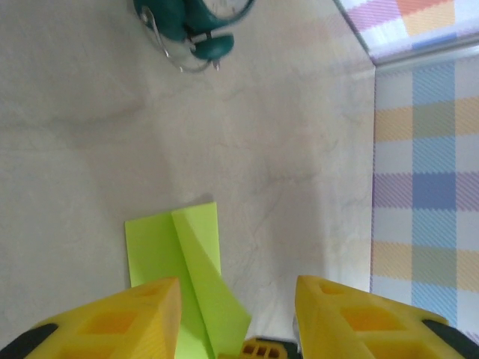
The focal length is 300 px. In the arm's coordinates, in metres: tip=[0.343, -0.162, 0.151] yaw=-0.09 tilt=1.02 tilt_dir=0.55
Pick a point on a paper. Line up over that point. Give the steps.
Paper: at (175, 243)
Where the gripper would land: (60, 252)
Error right in the picture ~ 0.088 m
Error up in the picture ~ -0.004 m
Picture right, in the arm's axes = (cos(yaw), sin(yaw)) = (cos(-0.09), sin(-0.09)) = (0.996, -0.090)
Picture up, in the arm's axes = (-sin(yaw), cos(yaw)) = (0.090, 0.996)
Move = error right * picture right + error up * picture up = 0.088 * (0.996, -0.090) + (-0.004) * (0.090, 0.996) = (0.087, -0.012) m
Goal = tip + move = (0.343, -0.162) + (0.087, -0.012) = (0.430, -0.174) m
Length of the move = sqrt(0.087**2 + (-0.012)**2) = 0.088 m
Lined up before the move (within 0.02 m)? 0.088 >= 0.02, so no
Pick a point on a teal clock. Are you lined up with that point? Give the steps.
Teal clock: at (185, 24)
Where the gripper would land: (60, 252)
Error right in the picture ~ 0.058 m
Error up in the picture ~ 0.154 m
Picture right, in the arm's axes = (cos(yaw), sin(yaw)) = (cos(-0.09), sin(-0.09)) = (0.996, -0.090)
Picture up, in the arm's axes = (-sin(yaw), cos(yaw)) = (0.090, 0.996)
Move = error right * picture right + error up * picture up = 0.058 * (0.996, -0.090) + 0.154 * (0.090, 0.996) = (0.072, 0.148) m
Goal = tip + move = (0.343, -0.162) + (0.072, 0.148) = (0.415, -0.014) m
Length of the move = sqrt(0.072**2 + 0.148**2) = 0.165 m
Lined up (within 0.02 m)? 0.165 >= 0.02, so no
